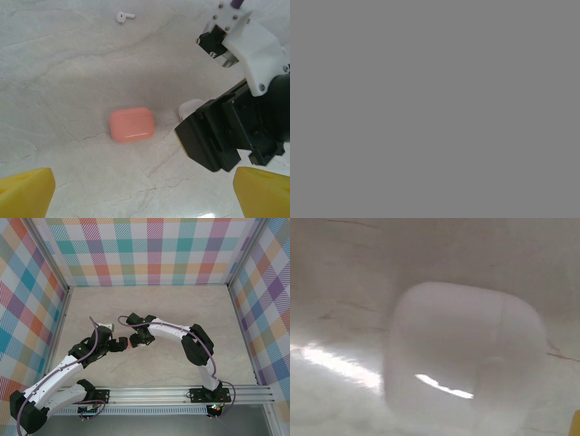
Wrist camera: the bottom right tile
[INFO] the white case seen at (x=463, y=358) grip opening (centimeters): 5.2
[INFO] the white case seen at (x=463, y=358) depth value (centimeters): 12.7
